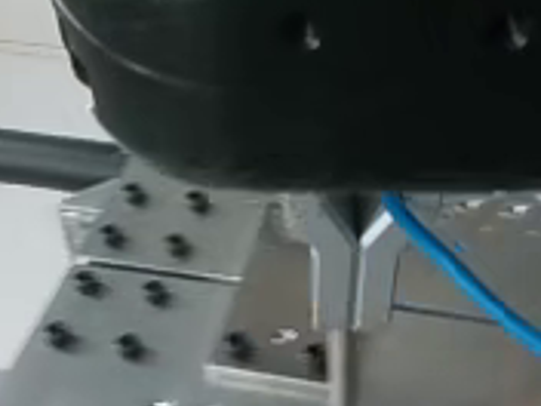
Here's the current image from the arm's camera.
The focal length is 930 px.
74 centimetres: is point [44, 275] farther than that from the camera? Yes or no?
yes

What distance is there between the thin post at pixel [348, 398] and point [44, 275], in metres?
around 1.202 metres

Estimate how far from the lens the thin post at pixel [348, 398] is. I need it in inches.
around 11.2 inches

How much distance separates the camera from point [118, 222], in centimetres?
around 41.7 centimetres

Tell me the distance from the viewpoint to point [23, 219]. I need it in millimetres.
around 1528 millimetres

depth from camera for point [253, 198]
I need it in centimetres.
around 42.8 centimetres

